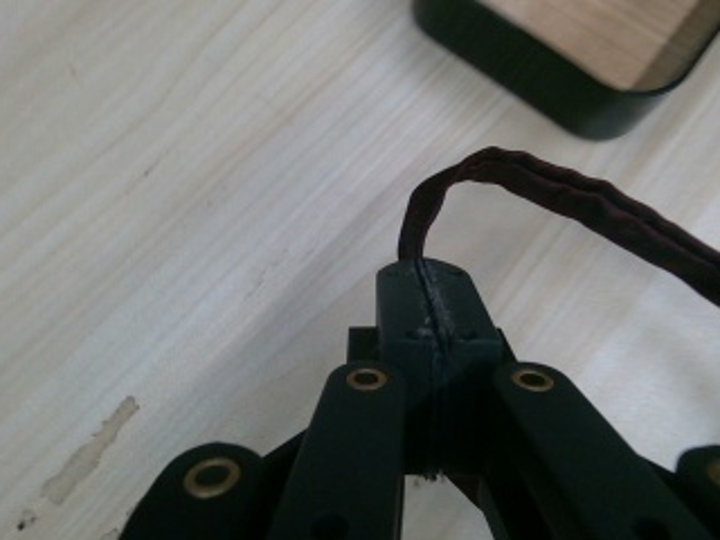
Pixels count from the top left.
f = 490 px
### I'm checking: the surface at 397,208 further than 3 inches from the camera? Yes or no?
yes

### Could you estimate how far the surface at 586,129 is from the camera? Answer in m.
around 0.164 metres

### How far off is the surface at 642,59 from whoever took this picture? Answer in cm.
around 16.6 centimetres

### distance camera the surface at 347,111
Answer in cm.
around 17.7 centimetres

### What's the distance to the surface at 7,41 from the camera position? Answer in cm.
around 19.2 centimetres

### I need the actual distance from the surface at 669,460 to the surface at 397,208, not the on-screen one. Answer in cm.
around 11.7 centimetres

